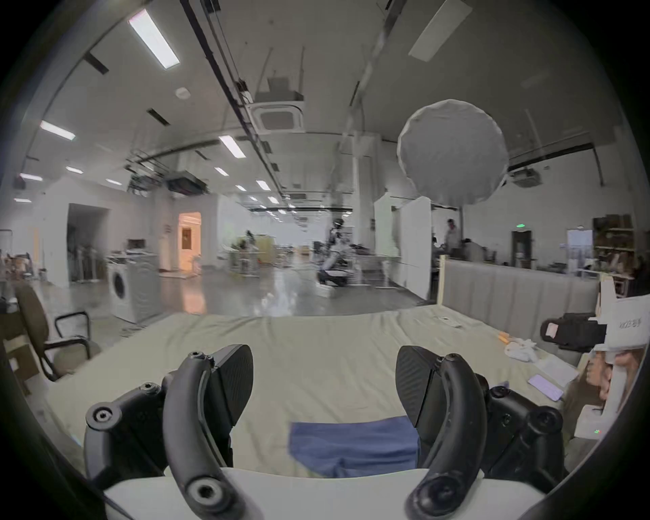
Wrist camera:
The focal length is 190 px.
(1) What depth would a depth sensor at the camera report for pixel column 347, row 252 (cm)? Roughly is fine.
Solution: 458
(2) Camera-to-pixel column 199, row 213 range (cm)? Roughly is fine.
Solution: 617
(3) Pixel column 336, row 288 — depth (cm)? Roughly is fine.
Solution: 423
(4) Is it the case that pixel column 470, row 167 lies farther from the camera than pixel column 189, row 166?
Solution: no
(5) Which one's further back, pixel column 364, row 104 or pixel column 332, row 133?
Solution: pixel column 332, row 133
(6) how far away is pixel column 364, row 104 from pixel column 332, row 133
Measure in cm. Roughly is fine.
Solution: 189
